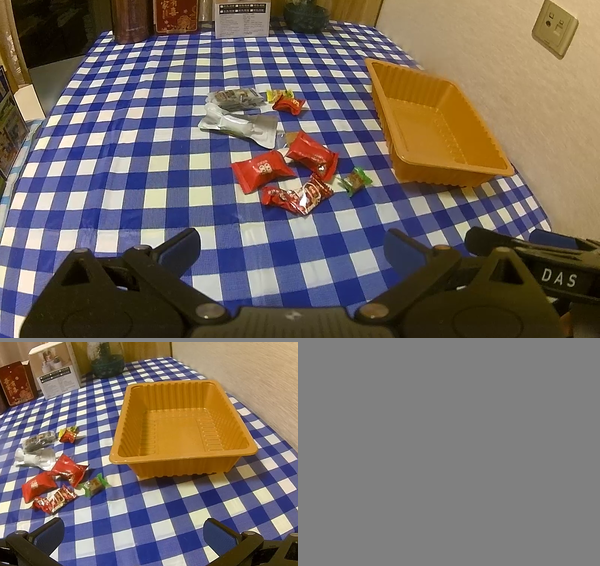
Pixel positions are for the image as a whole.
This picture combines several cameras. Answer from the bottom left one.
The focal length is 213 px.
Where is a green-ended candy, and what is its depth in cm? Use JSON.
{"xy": [94, 485], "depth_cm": 33.6}
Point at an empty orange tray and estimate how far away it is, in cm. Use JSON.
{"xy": [180, 460], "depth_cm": 29.4}
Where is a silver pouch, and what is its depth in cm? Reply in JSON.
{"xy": [37, 458], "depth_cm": 41.1}
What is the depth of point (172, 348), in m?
0.78
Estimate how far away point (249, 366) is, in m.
0.39
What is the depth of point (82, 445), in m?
0.44
